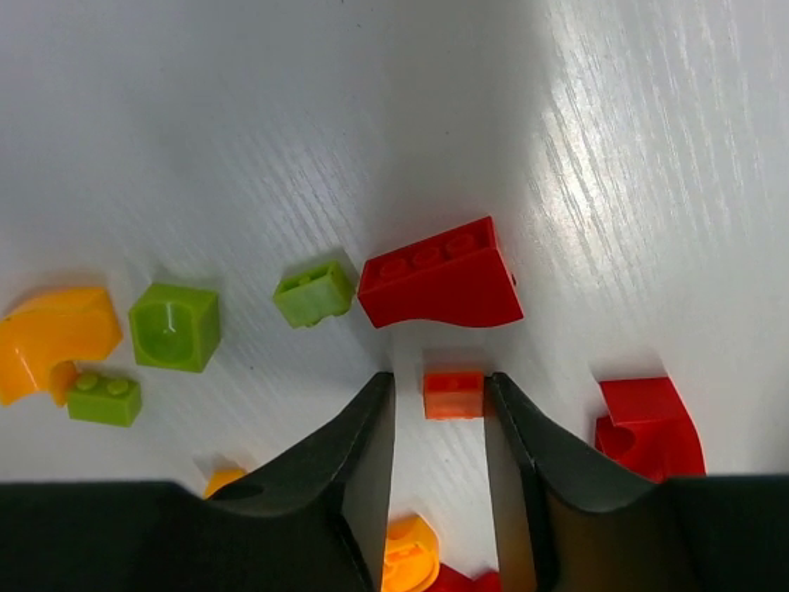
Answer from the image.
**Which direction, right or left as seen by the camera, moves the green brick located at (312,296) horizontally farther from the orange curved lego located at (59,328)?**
right

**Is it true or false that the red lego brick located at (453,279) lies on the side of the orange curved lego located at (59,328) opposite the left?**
true

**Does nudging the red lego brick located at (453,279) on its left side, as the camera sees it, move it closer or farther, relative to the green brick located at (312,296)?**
farther

